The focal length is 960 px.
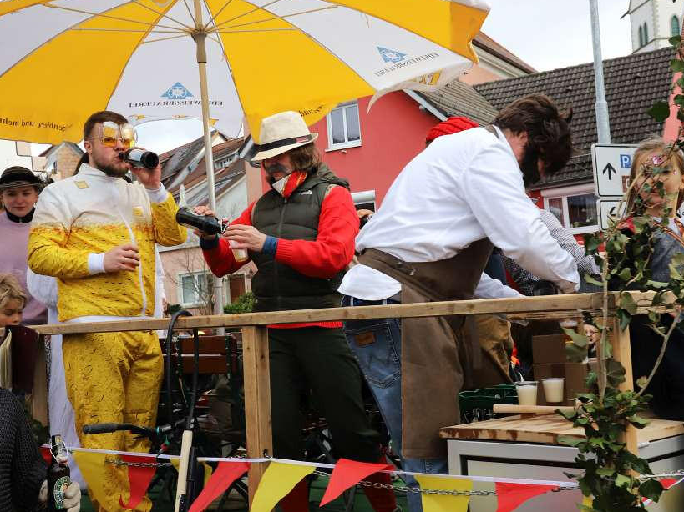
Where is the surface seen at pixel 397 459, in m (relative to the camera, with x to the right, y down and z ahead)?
(0.30, 1.08, 5.12)

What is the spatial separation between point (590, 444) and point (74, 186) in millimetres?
2722

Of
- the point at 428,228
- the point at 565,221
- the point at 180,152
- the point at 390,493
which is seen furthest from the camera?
the point at 180,152

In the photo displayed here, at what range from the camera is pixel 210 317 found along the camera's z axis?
359 centimetres

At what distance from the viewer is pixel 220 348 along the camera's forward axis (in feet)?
18.2

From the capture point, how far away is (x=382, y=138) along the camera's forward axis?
29.0m

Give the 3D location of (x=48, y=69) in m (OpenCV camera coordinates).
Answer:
(-1.87, -1.18, 6.11)

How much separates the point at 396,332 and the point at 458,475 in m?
0.60

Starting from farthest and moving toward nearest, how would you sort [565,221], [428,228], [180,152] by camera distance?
[180,152] → [565,221] → [428,228]

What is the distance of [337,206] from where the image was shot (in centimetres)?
416

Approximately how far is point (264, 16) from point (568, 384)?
3559mm

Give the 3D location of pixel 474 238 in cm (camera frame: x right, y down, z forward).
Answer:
(47, -6, 337)

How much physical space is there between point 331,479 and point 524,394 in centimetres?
83

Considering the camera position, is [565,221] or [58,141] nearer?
[58,141]

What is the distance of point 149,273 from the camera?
456 centimetres

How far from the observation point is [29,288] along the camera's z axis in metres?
5.21

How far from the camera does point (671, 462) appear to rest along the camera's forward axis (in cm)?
297

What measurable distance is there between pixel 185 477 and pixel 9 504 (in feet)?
2.84

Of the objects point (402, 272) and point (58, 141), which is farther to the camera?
point (58, 141)

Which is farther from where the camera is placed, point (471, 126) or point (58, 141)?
point (58, 141)

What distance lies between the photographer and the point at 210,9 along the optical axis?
6.14 metres

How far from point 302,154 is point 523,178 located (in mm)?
1098

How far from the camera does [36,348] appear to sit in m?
4.36
